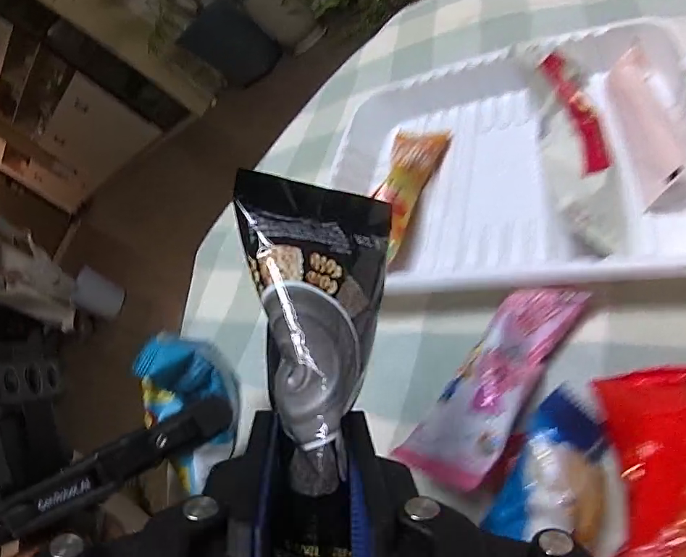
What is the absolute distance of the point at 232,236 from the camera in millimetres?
451

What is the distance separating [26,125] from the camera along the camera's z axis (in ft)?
10.478

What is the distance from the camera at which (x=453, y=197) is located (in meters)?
0.285

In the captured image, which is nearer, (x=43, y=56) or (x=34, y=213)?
(x=43, y=56)

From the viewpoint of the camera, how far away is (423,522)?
0.229 feet

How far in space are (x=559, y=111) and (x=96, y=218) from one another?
3991mm

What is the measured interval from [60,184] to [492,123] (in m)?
4.801

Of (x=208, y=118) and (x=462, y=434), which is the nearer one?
(x=462, y=434)

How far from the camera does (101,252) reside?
284.2 centimetres

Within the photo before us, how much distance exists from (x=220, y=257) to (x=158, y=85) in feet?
8.933

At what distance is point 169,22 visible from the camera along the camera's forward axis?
218.1cm

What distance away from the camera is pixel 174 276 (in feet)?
5.840

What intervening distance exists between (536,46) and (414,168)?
0.128 meters

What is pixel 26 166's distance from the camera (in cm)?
375.6

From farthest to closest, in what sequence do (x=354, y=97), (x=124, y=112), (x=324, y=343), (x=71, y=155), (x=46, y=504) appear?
1. (x=71, y=155)
2. (x=124, y=112)
3. (x=354, y=97)
4. (x=46, y=504)
5. (x=324, y=343)

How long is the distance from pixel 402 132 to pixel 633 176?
0.663ft

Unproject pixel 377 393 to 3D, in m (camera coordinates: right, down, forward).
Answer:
(0.020, 0.064, 0.243)

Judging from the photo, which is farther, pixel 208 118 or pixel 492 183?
pixel 208 118

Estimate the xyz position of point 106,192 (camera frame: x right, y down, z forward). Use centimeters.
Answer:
(-221.1, -84.7, 372.4)

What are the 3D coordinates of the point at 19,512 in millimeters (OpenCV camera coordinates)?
(-142, 102, 138)

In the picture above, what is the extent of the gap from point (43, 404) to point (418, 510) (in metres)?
0.220

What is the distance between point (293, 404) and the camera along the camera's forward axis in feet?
0.308

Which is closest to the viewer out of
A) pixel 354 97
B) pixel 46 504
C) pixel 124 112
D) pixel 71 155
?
pixel 46 504
